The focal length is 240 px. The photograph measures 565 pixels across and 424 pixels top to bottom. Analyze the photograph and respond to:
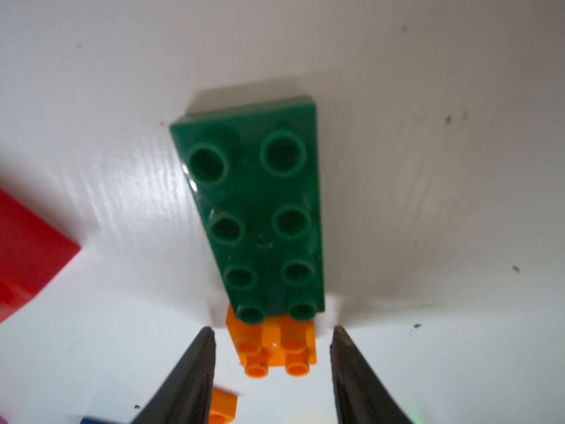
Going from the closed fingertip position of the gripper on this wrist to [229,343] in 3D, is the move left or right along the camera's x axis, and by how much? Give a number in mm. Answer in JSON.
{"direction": "left", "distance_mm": 20}

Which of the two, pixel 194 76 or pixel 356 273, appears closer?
pixel 194 76

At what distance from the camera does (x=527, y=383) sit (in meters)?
0.142

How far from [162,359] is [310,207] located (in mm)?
112

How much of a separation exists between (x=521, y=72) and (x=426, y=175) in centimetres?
2.8

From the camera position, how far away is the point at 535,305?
0.343 ft

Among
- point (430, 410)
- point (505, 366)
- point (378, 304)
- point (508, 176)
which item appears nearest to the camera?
point (508, 176)

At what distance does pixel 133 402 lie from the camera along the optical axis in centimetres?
14.1

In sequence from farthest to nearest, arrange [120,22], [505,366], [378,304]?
1. [505,366]
2. [378,304]
3. [120,22]

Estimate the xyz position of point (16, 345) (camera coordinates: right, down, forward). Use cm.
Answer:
(-12.9, 6.0, 10.8)

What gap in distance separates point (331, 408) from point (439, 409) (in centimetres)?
6.9

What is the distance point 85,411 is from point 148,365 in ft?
0.246

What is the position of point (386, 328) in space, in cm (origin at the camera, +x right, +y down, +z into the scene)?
(4.5, 4.8, 10.8)

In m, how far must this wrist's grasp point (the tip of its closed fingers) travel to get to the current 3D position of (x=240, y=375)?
0.048

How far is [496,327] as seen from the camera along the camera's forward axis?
111 mm

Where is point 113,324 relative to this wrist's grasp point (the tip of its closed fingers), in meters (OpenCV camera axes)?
(-0.071, -0.002, 0.007)

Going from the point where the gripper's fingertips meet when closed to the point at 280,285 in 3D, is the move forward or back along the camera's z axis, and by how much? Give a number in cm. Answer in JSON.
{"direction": "back", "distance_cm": 2.0}

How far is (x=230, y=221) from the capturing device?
0.064 metres

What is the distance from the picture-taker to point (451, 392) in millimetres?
144

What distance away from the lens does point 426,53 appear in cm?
5.4

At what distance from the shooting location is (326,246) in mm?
81

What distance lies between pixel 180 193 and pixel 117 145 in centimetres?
2.0

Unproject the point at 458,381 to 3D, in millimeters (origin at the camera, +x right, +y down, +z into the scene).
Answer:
(96, 87, 137)

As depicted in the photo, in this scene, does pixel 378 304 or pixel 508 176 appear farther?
pixel 378 304

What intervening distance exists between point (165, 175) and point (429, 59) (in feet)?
0.232

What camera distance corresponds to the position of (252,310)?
81 mm
